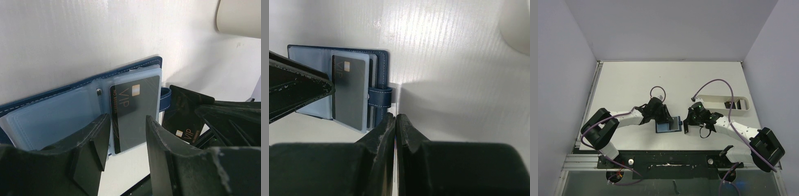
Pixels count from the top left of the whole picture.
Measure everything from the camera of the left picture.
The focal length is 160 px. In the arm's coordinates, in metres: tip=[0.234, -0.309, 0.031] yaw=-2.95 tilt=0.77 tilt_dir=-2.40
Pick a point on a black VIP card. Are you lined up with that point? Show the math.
Black VIP card: pixel (183, 112)
Spot straight below the gripper: (121, 112)
Gap right in the picture ≈ 0.083 m
Gap up in the picture ≈ -0.026 m
Picture right, in the arm's axes = (cos(yaw), sin(yaw)) = (cos(-2.95), sin(-2.95)) = (-0.982, -0.190)
Picture up, in the arm's axes = (-sin(yaw), cos(yaw)) = (0.190, -0.982)
Move = gap right × picture right + gap up × picture up = 0.083 × (-0.982, -0.190) + (-0.026) × (0.190, -0.982) = (-0.086, 0.010) m
Target = tip + move = (0.234, -0.309) + (-0.086, 0.010) = (0.148, -0.299) m
Length of the move = √((-0.086)² + 0.010²) = 0.087 m
Lined up (within 0.02 m)? 0.087 ≥ 0.02, so no
